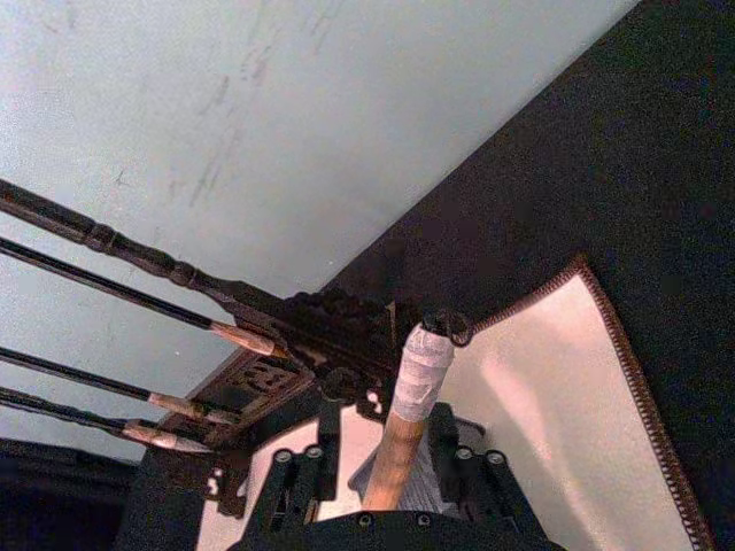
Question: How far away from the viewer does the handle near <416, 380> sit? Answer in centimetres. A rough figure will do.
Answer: 15

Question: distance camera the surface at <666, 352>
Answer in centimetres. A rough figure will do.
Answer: 18

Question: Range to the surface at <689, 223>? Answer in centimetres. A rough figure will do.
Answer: 20

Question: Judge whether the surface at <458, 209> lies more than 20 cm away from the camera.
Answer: yes

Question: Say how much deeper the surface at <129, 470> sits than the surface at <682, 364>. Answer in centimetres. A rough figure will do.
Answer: 82

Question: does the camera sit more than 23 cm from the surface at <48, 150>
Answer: yes

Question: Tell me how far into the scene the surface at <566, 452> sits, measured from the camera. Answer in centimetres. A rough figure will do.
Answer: 20

